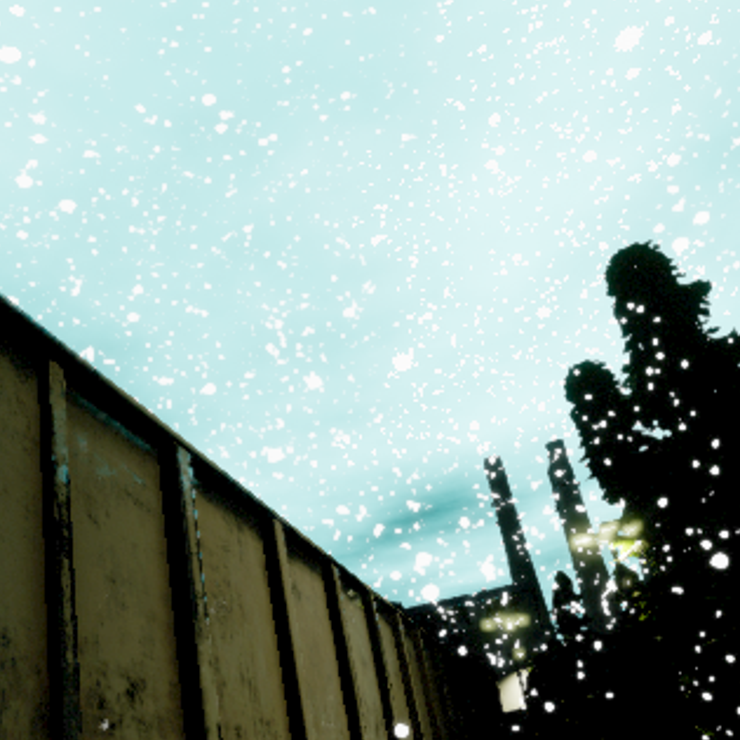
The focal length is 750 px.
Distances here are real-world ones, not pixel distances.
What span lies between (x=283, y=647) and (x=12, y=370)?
2124 mm

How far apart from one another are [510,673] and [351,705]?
6265cm

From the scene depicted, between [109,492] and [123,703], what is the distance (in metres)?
0.70

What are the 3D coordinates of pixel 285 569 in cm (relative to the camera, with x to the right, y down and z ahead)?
(-46, 107, 387)

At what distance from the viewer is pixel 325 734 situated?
155 inches

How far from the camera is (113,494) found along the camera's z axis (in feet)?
8.11

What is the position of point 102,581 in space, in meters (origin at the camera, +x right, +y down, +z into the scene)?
(-0.84, 0.66, 2.22)

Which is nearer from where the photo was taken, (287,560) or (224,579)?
(224,579)

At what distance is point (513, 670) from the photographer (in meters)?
61.4

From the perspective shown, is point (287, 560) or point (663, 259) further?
point (663, 259)

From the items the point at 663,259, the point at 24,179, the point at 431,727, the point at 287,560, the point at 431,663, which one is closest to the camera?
the point at 287,560

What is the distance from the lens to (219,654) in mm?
2900

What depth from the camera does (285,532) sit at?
4.18 m

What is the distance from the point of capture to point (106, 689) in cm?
204

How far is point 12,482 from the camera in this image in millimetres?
1945

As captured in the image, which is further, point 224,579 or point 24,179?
point 24,179

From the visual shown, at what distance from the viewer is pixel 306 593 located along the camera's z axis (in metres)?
4.41

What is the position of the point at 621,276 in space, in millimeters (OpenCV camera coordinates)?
(7728, -2708, 25215)

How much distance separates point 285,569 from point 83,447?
1768 millimetres

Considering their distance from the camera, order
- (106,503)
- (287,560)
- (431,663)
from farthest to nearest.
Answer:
1. (431,663)
2. (287,560)
3. (106,503)

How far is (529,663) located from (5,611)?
65.9 meters

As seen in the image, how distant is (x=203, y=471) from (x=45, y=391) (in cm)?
111

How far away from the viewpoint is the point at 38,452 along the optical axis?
2.11 meters
